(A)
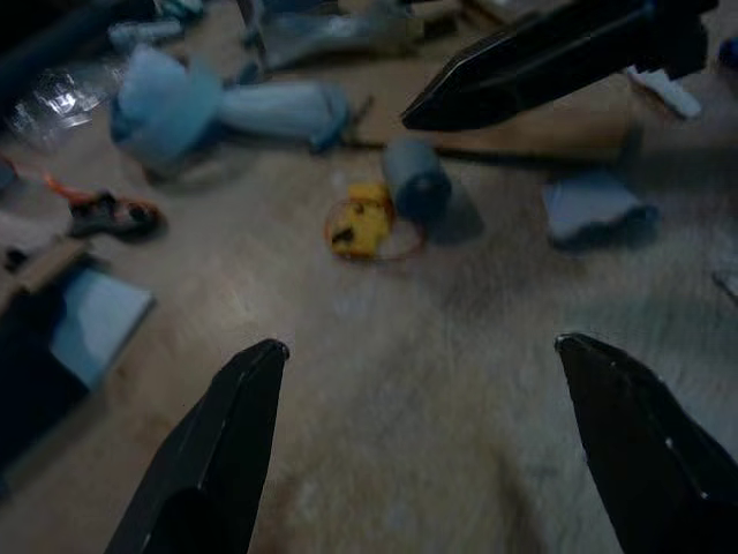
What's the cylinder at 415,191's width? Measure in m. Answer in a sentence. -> The real-world width of the cylinder at 415,191 is close to 0.027 m.
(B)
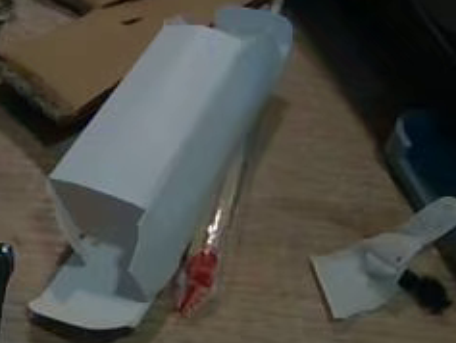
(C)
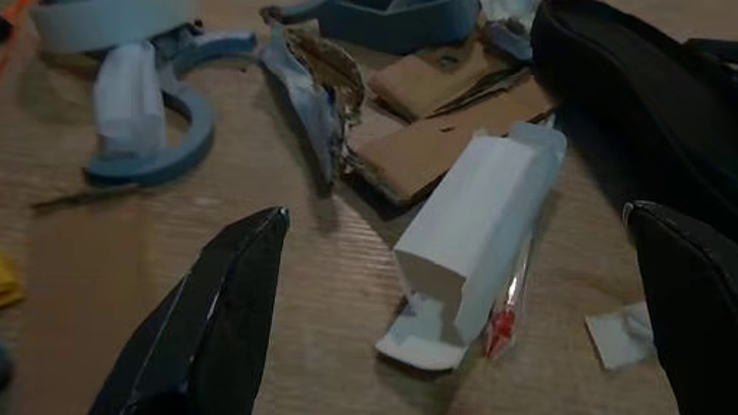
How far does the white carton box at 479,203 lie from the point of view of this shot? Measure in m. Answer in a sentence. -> The white carton box at 479,203 has a depth from the camera of 0.223 m.
